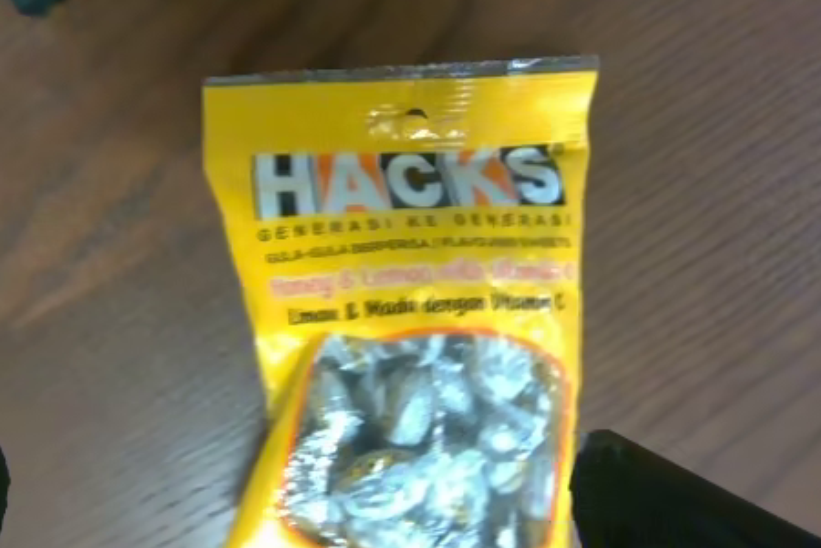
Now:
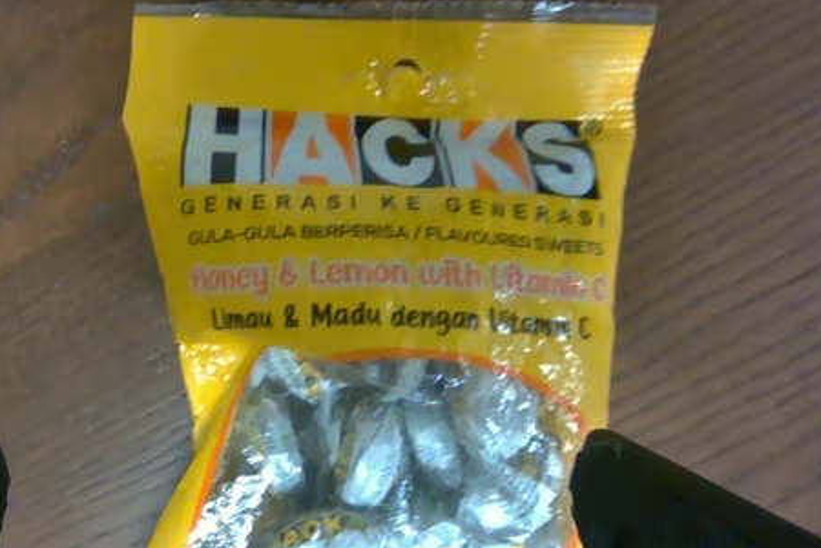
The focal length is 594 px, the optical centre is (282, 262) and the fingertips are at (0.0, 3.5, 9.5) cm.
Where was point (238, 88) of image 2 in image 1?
[289, 139]
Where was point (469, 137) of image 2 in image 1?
[466, 164]
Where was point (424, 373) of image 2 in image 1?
[445, 344]
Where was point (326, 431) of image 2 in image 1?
[372, 393]
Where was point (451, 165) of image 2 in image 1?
[455, 188]
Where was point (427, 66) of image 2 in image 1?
[431, 113]
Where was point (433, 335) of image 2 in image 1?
[453, 316]
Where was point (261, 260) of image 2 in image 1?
[325, 271]
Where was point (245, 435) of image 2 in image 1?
[314, 400]
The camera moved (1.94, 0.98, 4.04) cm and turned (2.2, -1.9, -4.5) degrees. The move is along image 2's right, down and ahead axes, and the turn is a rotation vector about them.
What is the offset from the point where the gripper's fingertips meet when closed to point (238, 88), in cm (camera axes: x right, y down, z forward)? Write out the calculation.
In image 1: (289, 139)
Lens distortion: small
Without the rotation = (289, 139) rotated by (-2.2, 1.9, 4.5) degrees = (317, 164)
Parallax in x = 317 - 238 = 79 px
Pixels from centre = 317 - 282 = 35 px
Depth = (focal length × move right - pixels from centre × move ahead) / parallax = (594 × 1.94 - 35 × 4.04) / 79 = (1152.36 - 141.4) / 79 = 1010.96 / 79 = 12.8 cm
Right of the camera = (x - centre x) × depth / focal length = (238 - 282) × 12.8 / 594 = -0.9 cm
Down from the camera = (y - centre y) × depth / focal length = (88 - 262) × 12.8 / 594 = -3.7 cm
From the fingertips = (right, down, depth) - fingertips = (-0.9, -3.7, 12.8) - (0.0, 3.5, 9.5) = (-0.9, -7.2, 3.3) cm
If I closed now, would that point be between the fingertips? no
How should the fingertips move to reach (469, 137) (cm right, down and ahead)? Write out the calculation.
In image 1: (466, 164)
Lens distortion: small
Without the rotation = (466, 164) rotated by (-2.2, 1.9, 4.5) degrees = (493, 202)
Parallax in y = 202 - 137 = 65 px
Pixels from centre = 202 - 262 = -60 px
Depth = (focal length × move down - pixels from centre × move ahead) / parallax = (594 × 0.98 - (-60) × 4.04) / 65 = (582.12 - (-242.4)) / 65 = 824.52 / 65 = 12.7 cm
Right of the camera = (x - centre x) × depth / focal length = (469 - 282) × 12.7 / 594 = 4.0 cm
Down from the camera = (y - centre y) × depth / focal length = (137 - 262) × 12.7 / 594 = -2.7 cm
From the fingertips = (right, down, depth) - fingertips = (4.0, -2.7, 12.7) - (0.0, 3.5, 9.5) = (4.0, -6.2, 3.2) cm
If I closed now, would that point be between the fingertips? no
